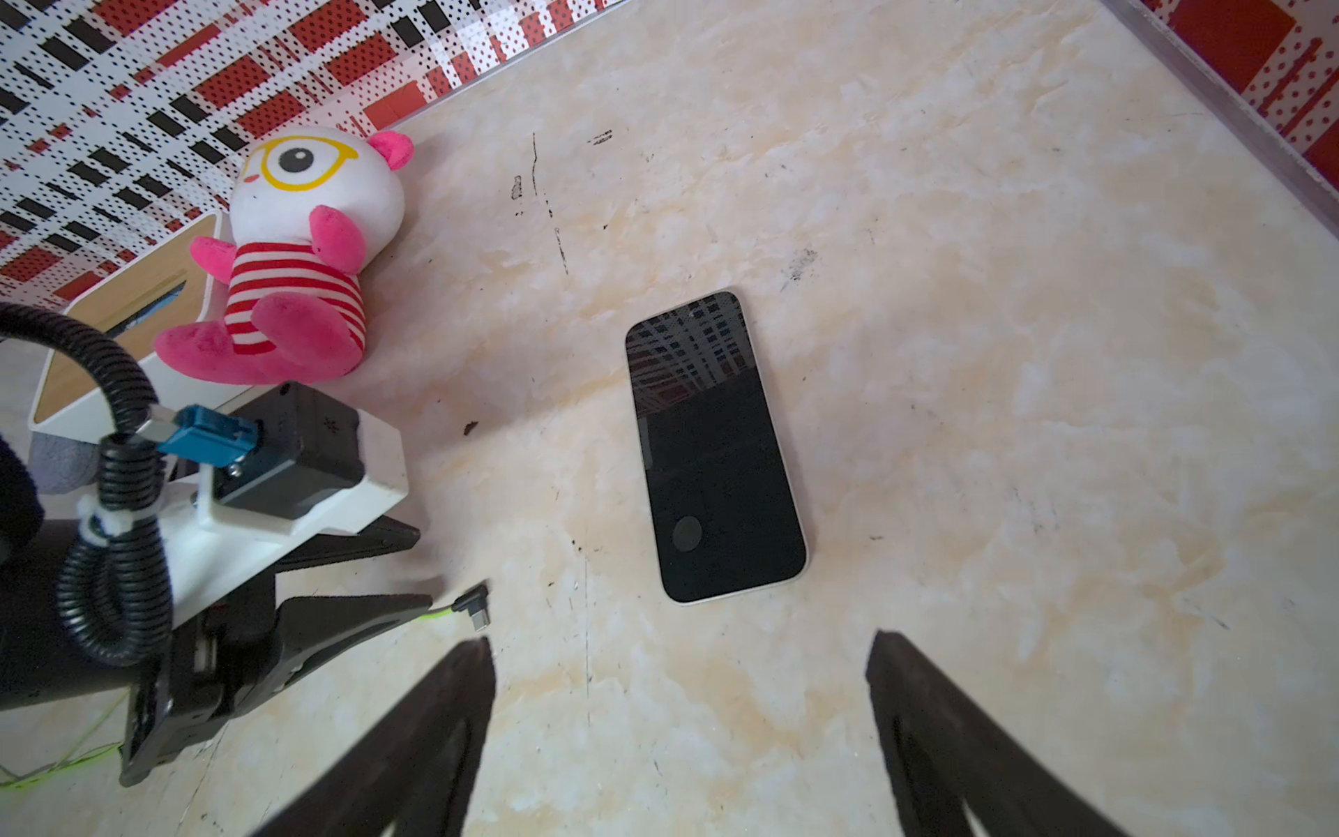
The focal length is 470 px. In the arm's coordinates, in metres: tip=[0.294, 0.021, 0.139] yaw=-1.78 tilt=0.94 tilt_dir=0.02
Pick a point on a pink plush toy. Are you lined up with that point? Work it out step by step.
Pink plush toy: pixel (318, 196)
Going straight down, the gripper lands at: (765, 664)
Error right in the picture: about -0.273 m
Error up in the picture: about 0.265 m
Picture right, in the arm's axes = (cos(yaw), sin(yaw)) = (cos(-1.78), sin(-1.78)) = (-0.208, -0.978)
Picture up, in the arm's axes = (-sin(yaw), cos(yaw)) = (0.978, -0.208)
Move = error right * picture right + error up * picture up = -0.273 * (-0.208, -0.978) + 0.265 * (0.978, -0.208) = (0.316, 0.212) m
Goal = tip + move = (0.294, 0.021) + (0.316, 0.212) = (0.610, 0.233) m
Length of the move = sqrt(0.316^2 + 0.212^2) = 0.381 m
Lined up (within 0.02 m)? 0.381 >= 0.02, so no
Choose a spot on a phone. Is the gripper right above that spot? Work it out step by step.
Phone: pixel (718, 486)
Going straight down, the gripper lands at: (765, 664)
Error right in the picture: about -0.016 m
Error up in the picture: about 0.074 m
Picture right, in the arm's axes = (cos(yaw), sin(yaw)) = (cos(-1.78), sin(-1.78)) = (-0.208, -0.978)
Picture up, in the arm's axes = (-sin(yaw), cos(yaw)) = (0.978, -0.208)
Move = error right * picture right + error up * picture up = -0.016 * (-0.208, -0.978) + 0.074 * (0.978, -0.208) = (0.076, 0.000) m
Goal = tip + move = (0.294, 0.021) + (0.076, 0.000) = (0.370, 0.021) m
Length of the move = sqrt(0.076^2 + 0.000^2) = 0.076 m
Lined up (within 0.02 m)? 0.076 >= 0.02, so no
